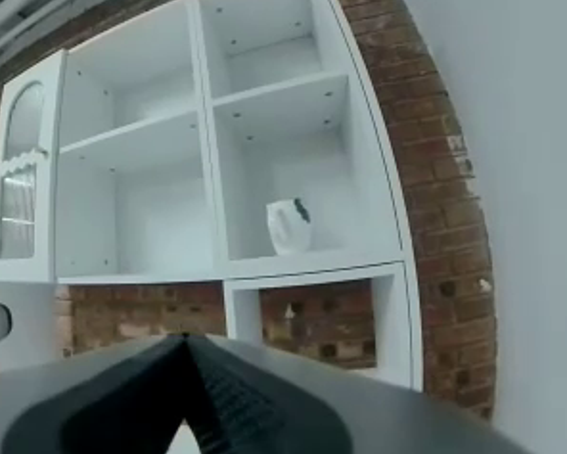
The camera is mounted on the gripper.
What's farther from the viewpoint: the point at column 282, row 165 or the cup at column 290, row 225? the point at column 282, row 165
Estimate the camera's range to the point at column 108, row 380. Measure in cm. 6.6cm
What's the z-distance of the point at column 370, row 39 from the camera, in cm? 81.2cm
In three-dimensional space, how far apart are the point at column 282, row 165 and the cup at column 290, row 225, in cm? 26.9cm
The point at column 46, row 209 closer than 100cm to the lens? yes
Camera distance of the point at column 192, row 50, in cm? 52.4cm
